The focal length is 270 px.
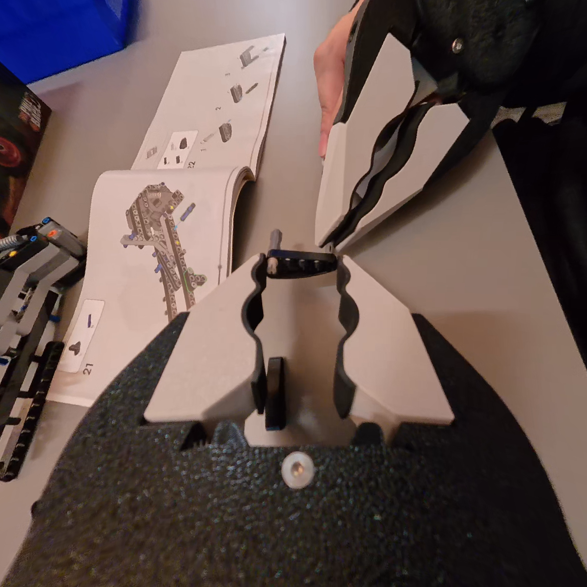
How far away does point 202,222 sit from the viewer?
192mm

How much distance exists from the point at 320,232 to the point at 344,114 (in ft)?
0.19

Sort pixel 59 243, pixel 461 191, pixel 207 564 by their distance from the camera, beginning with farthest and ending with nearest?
pixel 59 243 > pixel 461 191 > pixel 207 564

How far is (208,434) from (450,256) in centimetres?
16.9

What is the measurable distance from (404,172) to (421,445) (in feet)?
0.45

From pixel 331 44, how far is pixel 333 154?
0.07 metres

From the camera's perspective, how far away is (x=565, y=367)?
0.447ft

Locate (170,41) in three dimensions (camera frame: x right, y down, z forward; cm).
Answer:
(-15.2, -31.6, 32.7)

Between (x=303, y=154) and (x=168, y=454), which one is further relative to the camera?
(x=303, y=154)

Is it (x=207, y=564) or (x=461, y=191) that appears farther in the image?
(x=461, y=191)

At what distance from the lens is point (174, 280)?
197 mm

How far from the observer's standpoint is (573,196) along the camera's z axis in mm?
190

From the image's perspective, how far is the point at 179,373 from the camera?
7.4 cm

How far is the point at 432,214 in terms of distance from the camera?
0.18 meters

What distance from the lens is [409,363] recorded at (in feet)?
0.25

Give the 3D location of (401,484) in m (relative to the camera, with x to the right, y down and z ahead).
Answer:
(0.019, 0.034, 0.049)

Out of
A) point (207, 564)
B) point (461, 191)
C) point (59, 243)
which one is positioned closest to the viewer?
point (207, 564)

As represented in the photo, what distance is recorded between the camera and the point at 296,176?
0.706 ft

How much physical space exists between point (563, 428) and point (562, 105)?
302 millimetres

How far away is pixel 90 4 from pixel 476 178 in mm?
449

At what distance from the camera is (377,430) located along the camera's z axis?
60mm

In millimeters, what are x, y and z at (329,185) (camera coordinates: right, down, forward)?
(20, -59, 142)
